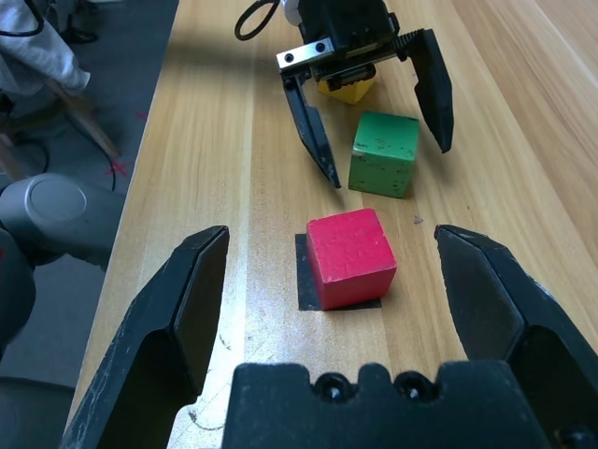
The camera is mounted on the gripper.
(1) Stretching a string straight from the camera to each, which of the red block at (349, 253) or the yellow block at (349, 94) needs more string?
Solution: the yellow block
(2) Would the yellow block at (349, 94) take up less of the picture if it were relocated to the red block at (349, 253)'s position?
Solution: no
